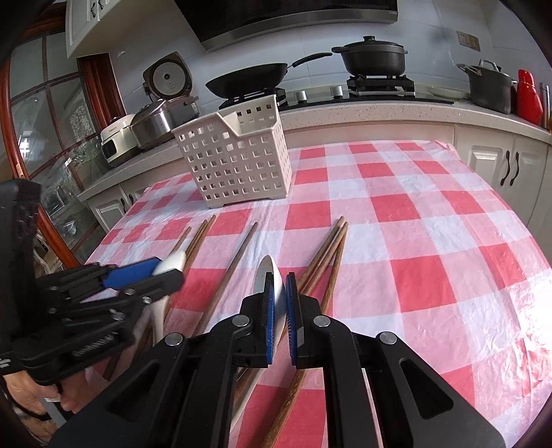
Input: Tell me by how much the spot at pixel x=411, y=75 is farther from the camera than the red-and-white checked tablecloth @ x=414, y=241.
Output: 514 millimeters
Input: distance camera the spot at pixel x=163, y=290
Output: 140 millimeters
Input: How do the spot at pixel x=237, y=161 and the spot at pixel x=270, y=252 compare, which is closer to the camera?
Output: the spot at pixel x=270, y=252
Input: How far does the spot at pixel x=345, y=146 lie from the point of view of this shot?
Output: 451 millimeters
